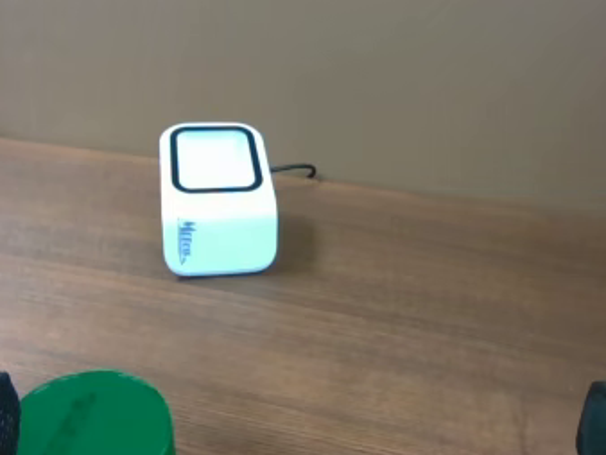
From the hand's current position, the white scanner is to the left.
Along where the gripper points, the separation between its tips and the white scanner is 33.5 centimeters.
